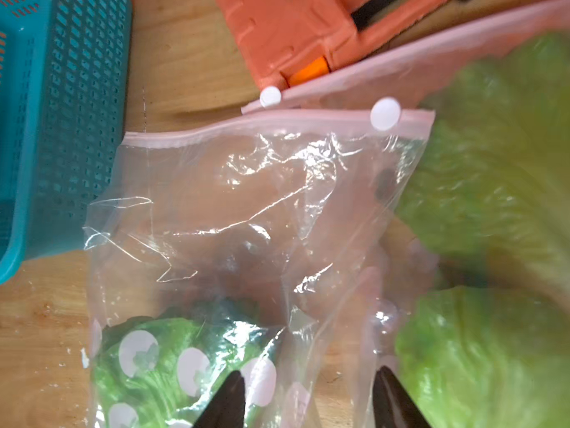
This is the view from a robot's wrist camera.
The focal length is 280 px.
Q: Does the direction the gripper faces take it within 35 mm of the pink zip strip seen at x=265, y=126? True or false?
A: False
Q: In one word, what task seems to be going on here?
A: Bagging
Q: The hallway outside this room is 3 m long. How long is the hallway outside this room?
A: 3 m long
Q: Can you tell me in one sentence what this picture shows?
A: Clear plastic bags with pink tops lie on a wooden surface with leafy greens inside, next to a blue-green basket and an orange object, with two dark gripper tips at the bottom edge.
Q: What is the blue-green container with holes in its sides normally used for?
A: It is normally used for holding or carrying things, such as produce.
